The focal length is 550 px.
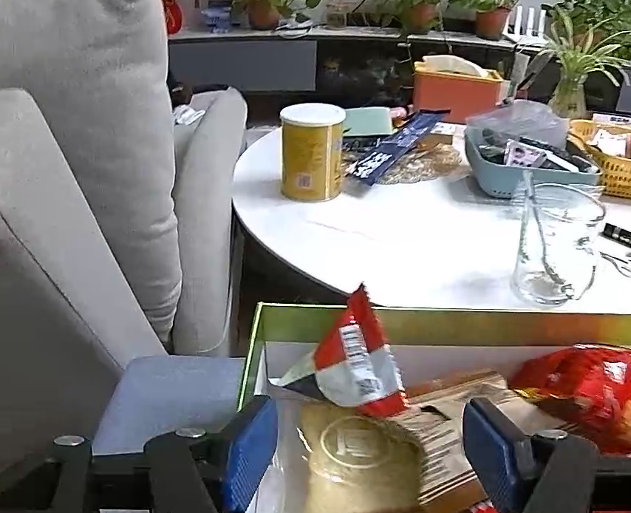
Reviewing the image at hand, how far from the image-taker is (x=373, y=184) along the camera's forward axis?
79.5 centimetres

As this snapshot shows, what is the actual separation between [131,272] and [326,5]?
1983 mm

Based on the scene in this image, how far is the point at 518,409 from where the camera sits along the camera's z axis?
21.9 centimetres

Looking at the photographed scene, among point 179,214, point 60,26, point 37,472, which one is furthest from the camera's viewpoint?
point 179,214

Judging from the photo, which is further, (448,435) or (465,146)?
(465,146)

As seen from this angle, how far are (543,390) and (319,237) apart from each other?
457 mm

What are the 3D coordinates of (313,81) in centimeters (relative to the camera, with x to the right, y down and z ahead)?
(-1.5, -69.0, 211.8)

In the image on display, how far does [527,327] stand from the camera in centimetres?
27.1

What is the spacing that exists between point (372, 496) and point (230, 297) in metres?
0.467

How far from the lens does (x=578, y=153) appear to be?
806mm

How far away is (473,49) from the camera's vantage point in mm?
2069

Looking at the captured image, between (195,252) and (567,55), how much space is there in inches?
31.73

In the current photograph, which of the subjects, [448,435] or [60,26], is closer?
[448,435]

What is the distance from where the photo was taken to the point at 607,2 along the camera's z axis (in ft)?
6.618

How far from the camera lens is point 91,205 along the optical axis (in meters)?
0.363

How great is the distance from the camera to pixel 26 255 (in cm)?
24.4

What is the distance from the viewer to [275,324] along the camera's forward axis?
0.275 meters

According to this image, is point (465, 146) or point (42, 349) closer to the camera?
point (42, 349)

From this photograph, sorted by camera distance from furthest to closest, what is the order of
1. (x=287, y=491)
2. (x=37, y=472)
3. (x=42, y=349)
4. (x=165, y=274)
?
(x=165, y=274) > (x=42, y=349) > (x=287, y=491) > (x=37, y=472)

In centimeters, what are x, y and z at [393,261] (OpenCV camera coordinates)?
(8.8, 0.5, 62.2)

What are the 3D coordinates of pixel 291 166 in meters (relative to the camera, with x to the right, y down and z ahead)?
(-0.033, -0.119, 0.732)

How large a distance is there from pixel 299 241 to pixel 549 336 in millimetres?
416

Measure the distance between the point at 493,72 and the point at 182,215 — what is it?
0.779m
